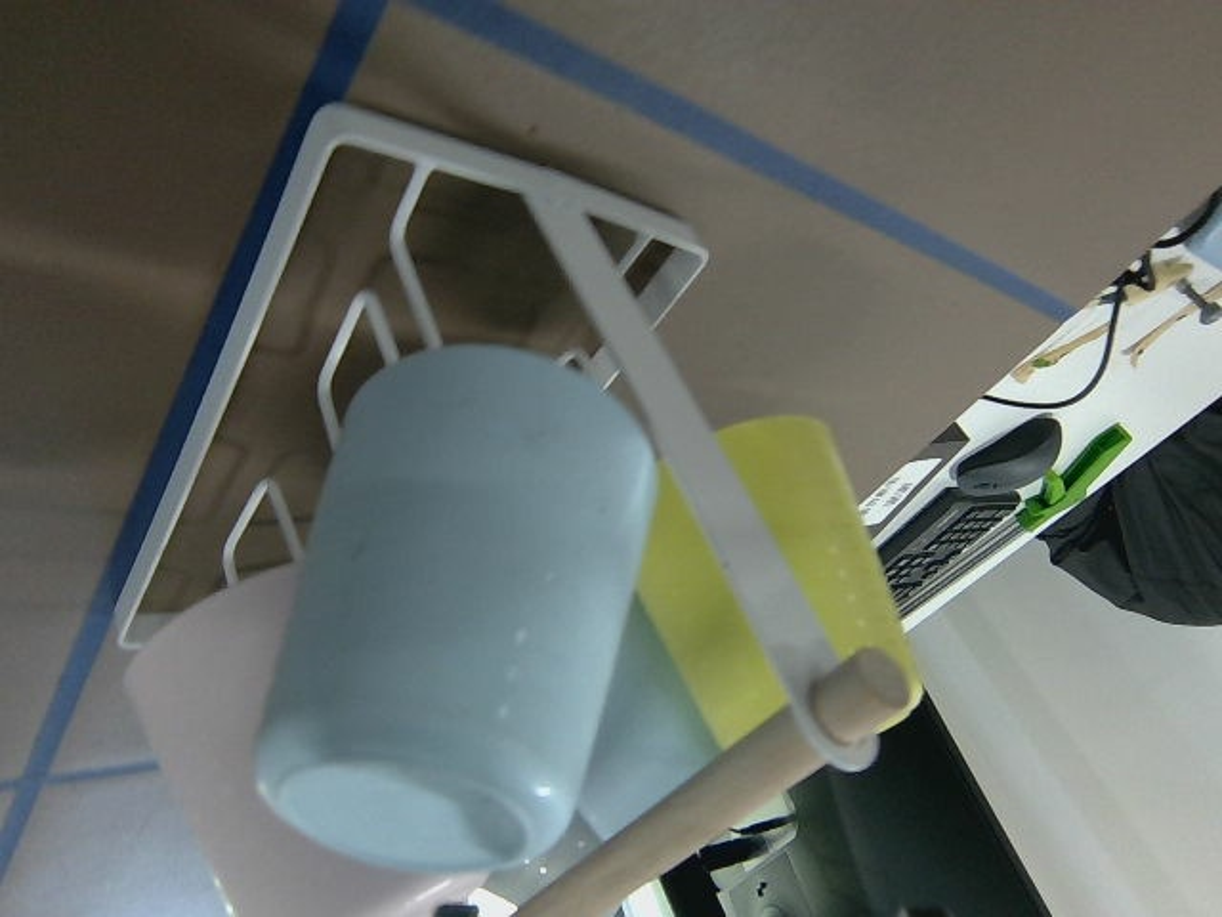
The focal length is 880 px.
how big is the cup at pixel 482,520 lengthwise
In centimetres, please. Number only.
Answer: 10.3
